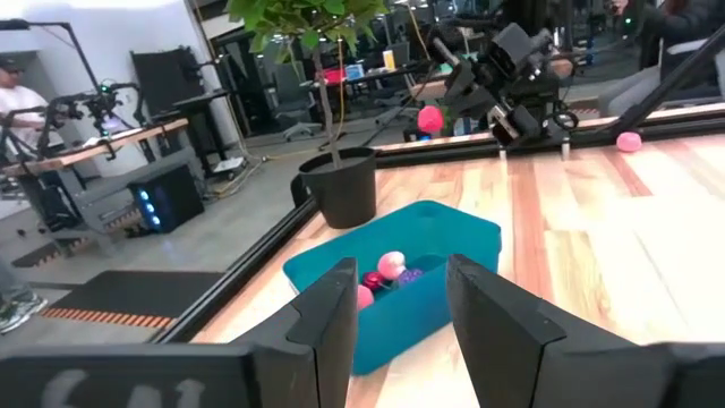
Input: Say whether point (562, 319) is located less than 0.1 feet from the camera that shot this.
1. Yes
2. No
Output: 2. No
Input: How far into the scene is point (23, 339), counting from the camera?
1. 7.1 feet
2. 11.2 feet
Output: 1. 7.1 feet
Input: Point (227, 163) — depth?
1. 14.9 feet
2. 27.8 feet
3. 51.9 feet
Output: 1. 14.9 feet
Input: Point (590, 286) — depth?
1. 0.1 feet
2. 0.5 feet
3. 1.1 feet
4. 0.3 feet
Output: 3. 1.1 feet
